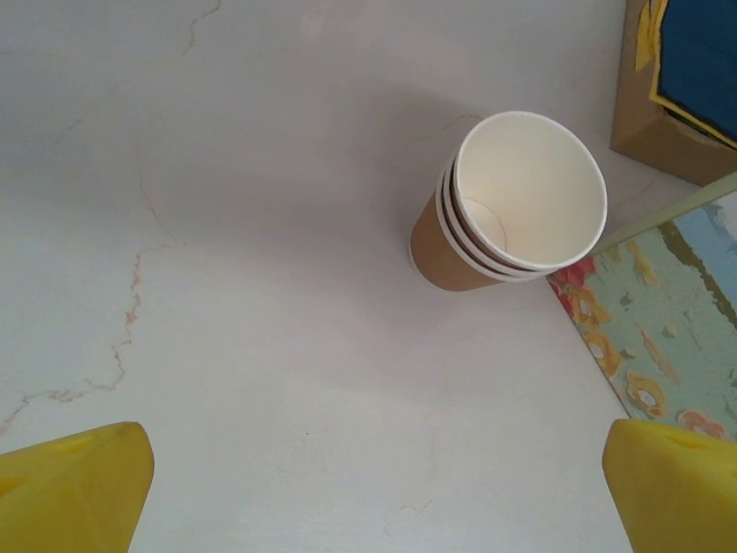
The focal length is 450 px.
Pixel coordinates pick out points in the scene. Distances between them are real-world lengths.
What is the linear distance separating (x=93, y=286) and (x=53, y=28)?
0.628ft

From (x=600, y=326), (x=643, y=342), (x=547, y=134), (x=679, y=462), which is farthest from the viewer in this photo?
(x=600, y=326)

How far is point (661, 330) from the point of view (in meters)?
0.27

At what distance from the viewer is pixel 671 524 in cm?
7.4

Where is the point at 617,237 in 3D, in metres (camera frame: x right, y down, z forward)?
(0.158, -0.024, 0.285)

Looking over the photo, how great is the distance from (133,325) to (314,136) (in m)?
0.18

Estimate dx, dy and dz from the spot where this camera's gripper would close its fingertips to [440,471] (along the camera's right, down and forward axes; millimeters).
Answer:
(47, 97, 211)

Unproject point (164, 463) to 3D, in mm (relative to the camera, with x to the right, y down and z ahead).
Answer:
(-123, 112, 269)

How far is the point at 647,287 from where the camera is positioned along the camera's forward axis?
10.66 inches

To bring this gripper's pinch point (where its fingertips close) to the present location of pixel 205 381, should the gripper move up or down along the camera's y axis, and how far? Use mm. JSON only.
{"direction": "down", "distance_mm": 32}

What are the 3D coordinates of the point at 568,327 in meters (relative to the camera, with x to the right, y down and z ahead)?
(0.156, 0.041, 0.353)

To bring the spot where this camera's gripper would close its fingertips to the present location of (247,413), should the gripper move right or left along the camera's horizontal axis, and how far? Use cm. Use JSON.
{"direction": "left", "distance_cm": 7.9}

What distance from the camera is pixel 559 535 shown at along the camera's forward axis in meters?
0.31

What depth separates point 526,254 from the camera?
0.960 ft

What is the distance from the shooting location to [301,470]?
285 mm

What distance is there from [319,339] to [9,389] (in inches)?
7.19

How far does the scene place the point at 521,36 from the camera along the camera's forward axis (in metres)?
0.42

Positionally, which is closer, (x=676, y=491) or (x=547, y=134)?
(x=676, y=491)

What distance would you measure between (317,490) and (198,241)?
180 mm

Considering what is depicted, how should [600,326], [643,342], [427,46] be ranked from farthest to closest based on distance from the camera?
[427,46]
[600,326]
[643,342]

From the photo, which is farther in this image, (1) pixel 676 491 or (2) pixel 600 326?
(2) pixel 600 326

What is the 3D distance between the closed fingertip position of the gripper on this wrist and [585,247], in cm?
18.4

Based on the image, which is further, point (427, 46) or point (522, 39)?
point (522, 39)

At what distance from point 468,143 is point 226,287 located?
178 millimetres

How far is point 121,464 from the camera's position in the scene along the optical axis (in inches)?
3.33

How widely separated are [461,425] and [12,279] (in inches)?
11.95

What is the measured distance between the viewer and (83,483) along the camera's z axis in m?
0.07
